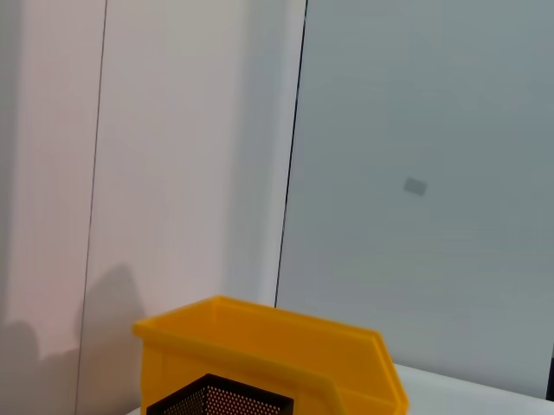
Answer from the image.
**Looking from the camera, how much further away is the point at (415, 376) than the point at (29, 53)?
A: 0.209 meters
B: 0.313 meters
C: 0.140 meters
D: 0.467 meters**
B

**In this picture, how far from the camera is the yellow trash can at (268, 346)?
A: 1.042 meters
B: 0.533 meters**
B

**Along the viewing direction, how far away is the point at (532, 317)?
A: 0.710 meters
B: 1.050 meters
C: 0.481 meters**
A

**Work out how far the point at (312, 36) is from the camera's viewpoint.
A: 0.399 meters
B: 0.811 meters
C: 0.196 meters
D: 0.097 meters**
B

**Taking 0.4 meters as the threshold, is the point at (254, 100) beyond it from the camera?
A: Yes
B: No**
A

**What is the depth value of the point at (235, 303)?
A: 1.162 meters
B: 0.559 meters**
B

**how far the point at (532, 317) from the yellow trash can at (268, 346)
A: 0.394 meters
B: 0.759 meters**
A

**Checking: how far is the point at (235, 303) from the point at (169, 195)?
A: 0.097 meters
B: 0.140 meters**
B

